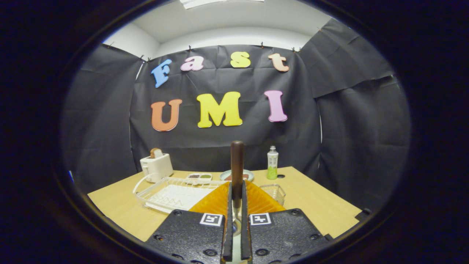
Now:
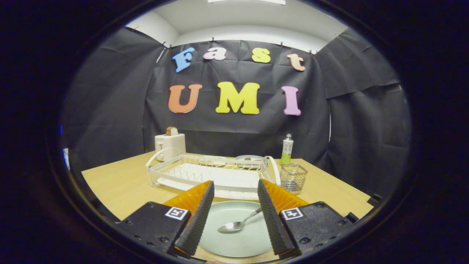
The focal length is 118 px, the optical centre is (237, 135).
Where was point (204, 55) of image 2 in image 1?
[182, 67]
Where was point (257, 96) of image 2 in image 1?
[239, 105]
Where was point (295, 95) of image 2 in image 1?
[279, 100]
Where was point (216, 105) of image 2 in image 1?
[198, 120]
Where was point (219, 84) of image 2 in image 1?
[198, 97]
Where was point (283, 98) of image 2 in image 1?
[267, 104]
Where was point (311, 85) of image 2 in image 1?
[296, 85]
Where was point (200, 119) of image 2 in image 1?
[184, 135]
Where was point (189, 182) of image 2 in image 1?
[170, 210]
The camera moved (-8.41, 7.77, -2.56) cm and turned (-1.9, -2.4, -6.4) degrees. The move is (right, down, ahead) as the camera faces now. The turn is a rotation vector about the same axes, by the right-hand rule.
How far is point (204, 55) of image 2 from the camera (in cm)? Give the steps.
Match in image 1: (182, 67)
Lens distortion: too large to triangulate
Depth by eye ≈ 88.9 cm
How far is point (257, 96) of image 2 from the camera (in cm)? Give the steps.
Match in image 1: (239, 105)
Lens distortion: too large to triangulate
Depth by eye ≈ 90.8 cm
